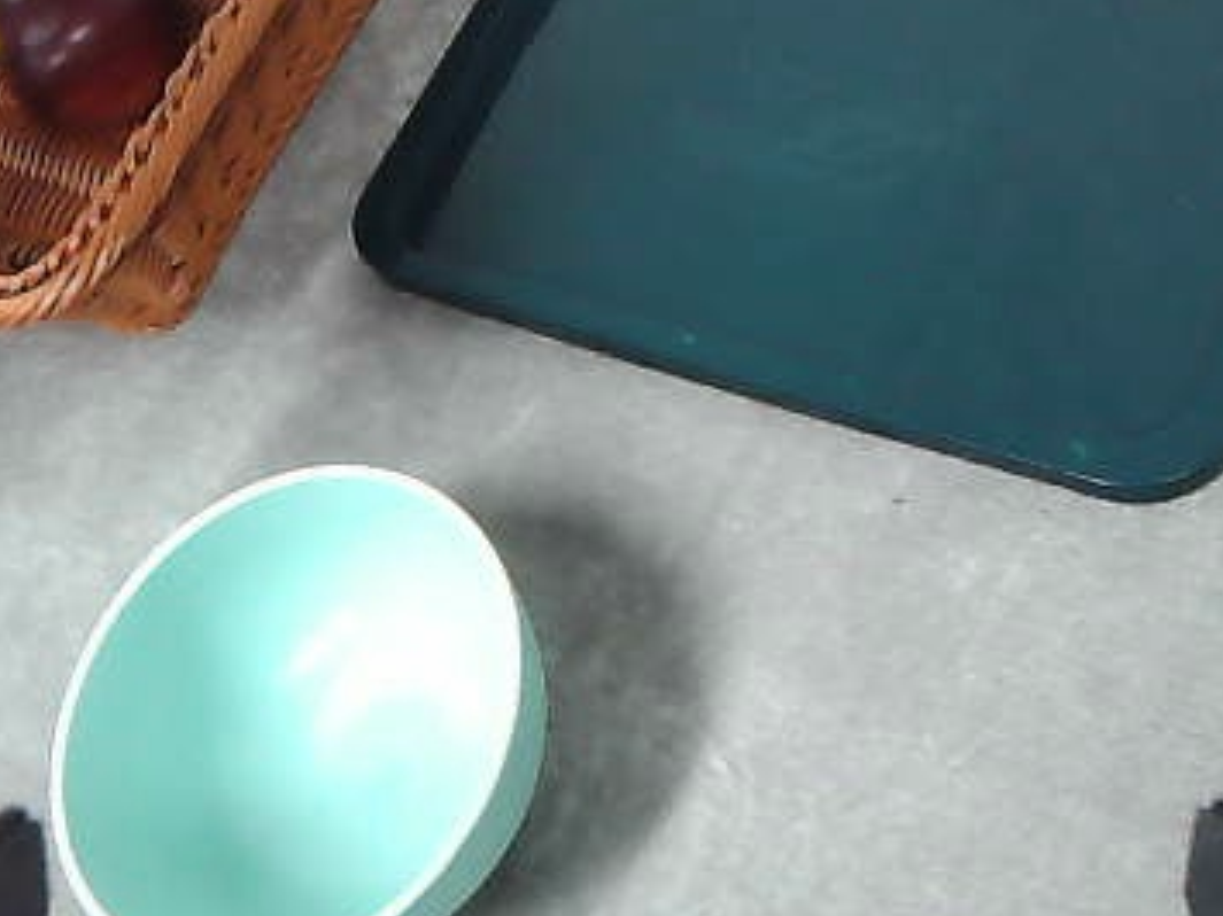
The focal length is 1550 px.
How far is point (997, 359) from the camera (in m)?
0.377
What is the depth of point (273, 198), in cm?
50.3
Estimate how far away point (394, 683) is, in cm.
40.8
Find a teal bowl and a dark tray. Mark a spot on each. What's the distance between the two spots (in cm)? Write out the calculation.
Teal bowl: pixel (301, 711), depth ~ 40.2 cm
Dark tray: pixel (952, 173), depth ~ 40.6 cm
Gap across the image ~ 22.0 cm
Depth gap = 40.6 - 40.2 = 0.4 cm
Distance = sqrt(gap across the image**2 + depth gap**2) = sqrt(22.0**2 + 0.4**2) = 22.0 cm
